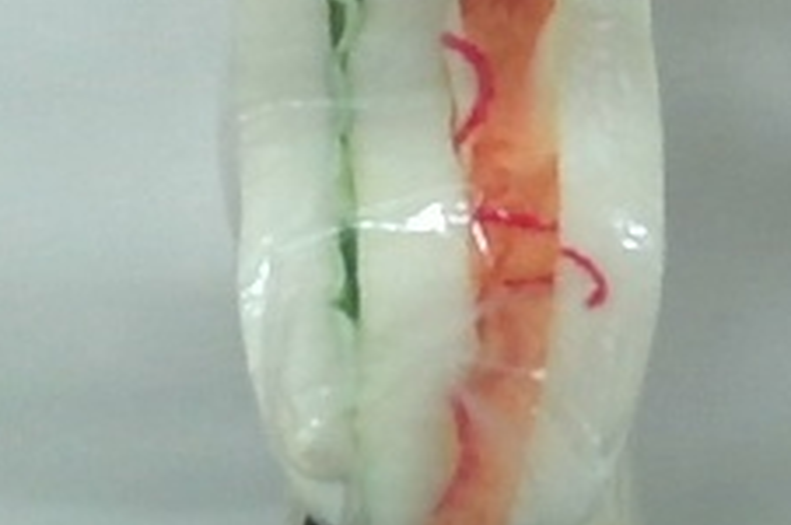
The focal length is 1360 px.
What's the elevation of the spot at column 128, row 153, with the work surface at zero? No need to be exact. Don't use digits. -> zero centimetres
